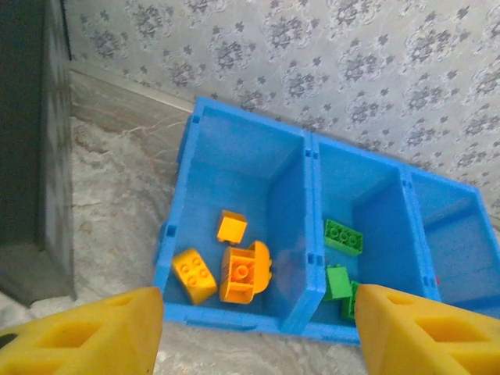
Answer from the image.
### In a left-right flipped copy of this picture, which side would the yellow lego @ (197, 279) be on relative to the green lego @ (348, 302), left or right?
right

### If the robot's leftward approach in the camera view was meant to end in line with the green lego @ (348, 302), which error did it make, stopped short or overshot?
overshot

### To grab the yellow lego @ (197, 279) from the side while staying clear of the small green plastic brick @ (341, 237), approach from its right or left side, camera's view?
left

